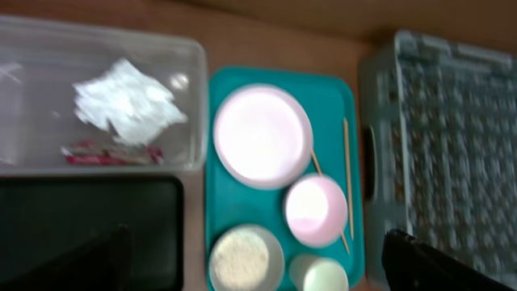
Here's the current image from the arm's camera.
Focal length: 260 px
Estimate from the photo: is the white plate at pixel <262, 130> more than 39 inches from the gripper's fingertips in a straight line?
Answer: No
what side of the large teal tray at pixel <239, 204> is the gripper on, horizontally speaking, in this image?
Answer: Right
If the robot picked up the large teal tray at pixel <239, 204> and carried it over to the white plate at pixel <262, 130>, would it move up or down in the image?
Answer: Up
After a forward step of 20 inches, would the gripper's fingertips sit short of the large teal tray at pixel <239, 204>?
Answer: No
